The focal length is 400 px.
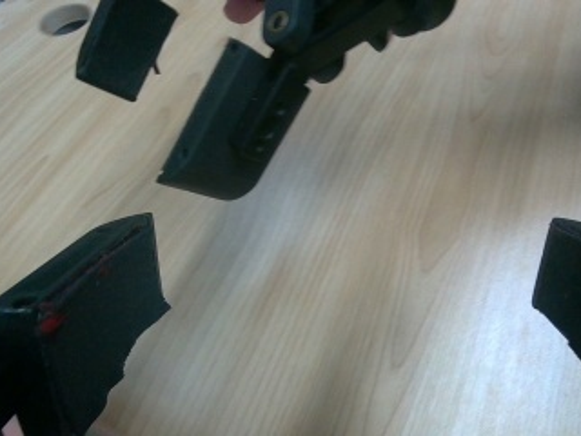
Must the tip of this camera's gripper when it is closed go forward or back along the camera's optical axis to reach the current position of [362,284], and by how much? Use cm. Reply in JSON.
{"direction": "forward", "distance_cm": 11.5}

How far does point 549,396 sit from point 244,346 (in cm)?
15.8

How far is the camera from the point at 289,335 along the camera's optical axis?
0.218 m

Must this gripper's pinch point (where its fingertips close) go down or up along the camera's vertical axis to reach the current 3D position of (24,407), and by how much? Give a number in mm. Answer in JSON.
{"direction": "down", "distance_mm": 19}

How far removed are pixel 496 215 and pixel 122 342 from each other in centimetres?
23.4

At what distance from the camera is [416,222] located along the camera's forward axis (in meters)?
0.245

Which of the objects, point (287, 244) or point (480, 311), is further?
point (287, 244)

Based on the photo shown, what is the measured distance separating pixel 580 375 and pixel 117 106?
0.360 meters

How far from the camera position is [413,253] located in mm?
234

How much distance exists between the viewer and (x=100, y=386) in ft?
0.216

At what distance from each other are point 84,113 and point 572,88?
0.382 m

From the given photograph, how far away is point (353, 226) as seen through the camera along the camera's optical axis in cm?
24.8

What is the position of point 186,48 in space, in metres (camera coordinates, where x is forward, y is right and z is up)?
(0.353, -0.092, 0.150)

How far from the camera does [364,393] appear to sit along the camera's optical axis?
0.199 m

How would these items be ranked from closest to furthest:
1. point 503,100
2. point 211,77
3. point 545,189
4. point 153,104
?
point 211,77 → point 545,189 → point 503,100 → point 153,104

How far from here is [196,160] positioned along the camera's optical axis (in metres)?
0.097

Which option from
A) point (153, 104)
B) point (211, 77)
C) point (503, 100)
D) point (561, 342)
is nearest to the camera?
point (211, 77)

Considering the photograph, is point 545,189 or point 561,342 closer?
point 561,342

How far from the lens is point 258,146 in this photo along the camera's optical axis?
0.330 feet

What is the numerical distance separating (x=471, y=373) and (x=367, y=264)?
3.12 inches

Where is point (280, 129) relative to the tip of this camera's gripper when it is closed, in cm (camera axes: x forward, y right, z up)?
(-1.0, -1.8, 3.0)

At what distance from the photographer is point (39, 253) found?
0.862 ft

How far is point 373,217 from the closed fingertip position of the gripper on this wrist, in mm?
142

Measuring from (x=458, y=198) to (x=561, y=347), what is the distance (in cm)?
10.1

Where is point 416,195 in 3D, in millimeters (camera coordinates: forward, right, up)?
(254, 83, 15)

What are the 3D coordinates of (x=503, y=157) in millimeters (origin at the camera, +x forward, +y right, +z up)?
(262, 146, 42)

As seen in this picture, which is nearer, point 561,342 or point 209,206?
point 561,342
